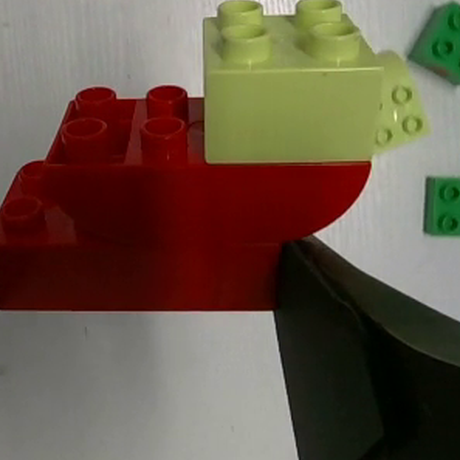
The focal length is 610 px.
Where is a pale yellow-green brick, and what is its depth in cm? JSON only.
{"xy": [403, 123], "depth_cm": 30.8}
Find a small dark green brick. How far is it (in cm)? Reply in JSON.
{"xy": [456, 45], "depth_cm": 30.6}
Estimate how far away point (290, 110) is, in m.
0.11
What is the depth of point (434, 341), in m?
0.08
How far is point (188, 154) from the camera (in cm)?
12.1
